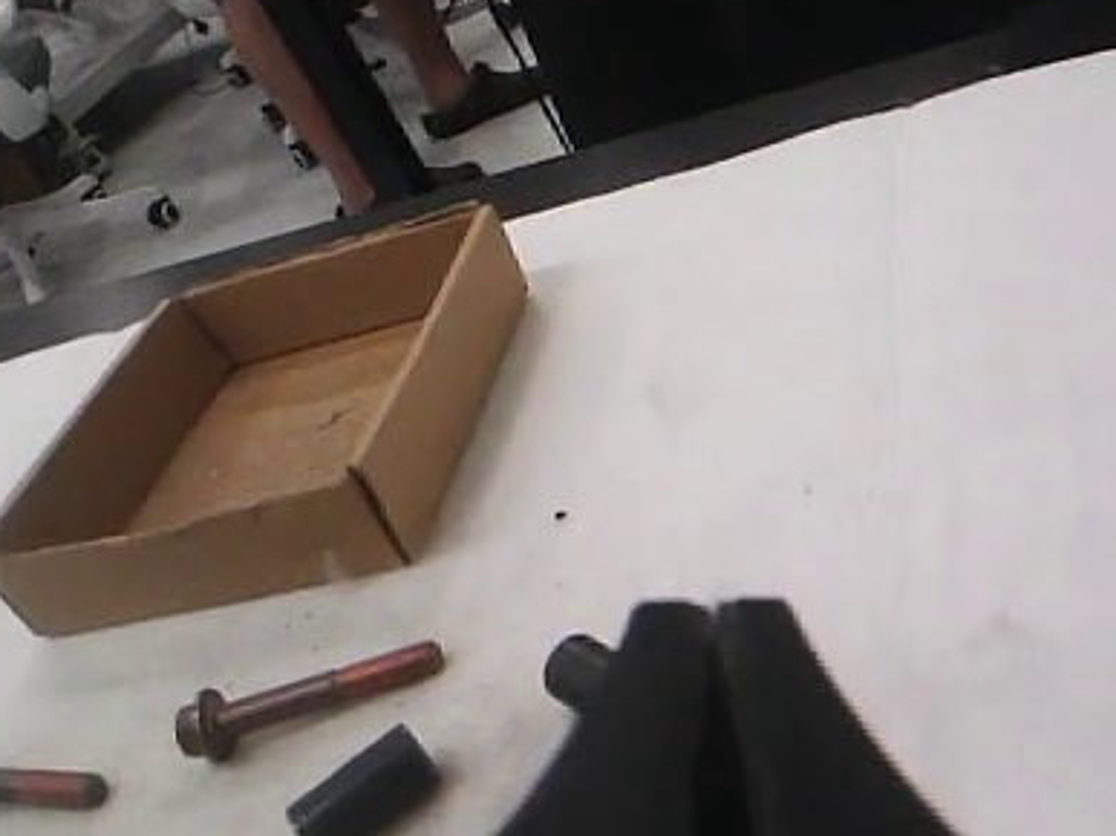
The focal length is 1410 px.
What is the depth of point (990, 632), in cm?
32.5
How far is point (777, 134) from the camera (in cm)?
56.9
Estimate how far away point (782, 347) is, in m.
0.448
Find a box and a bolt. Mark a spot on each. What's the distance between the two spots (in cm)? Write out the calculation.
Box: pixel (183, 563), depth ≈ 44.4 cm
Bolt: pixel (310, 696), depth ≈ 38.7 cm
Gap in the image plane ≈ 6.1 cm
Depth gap = 44.4 - 38.7 = 5.7 cm
Total distance = sqrt(gap in the image plane^2 + depth gap^2) = sqrt(6.1^2 + 5.7^2) = 8.3 cm
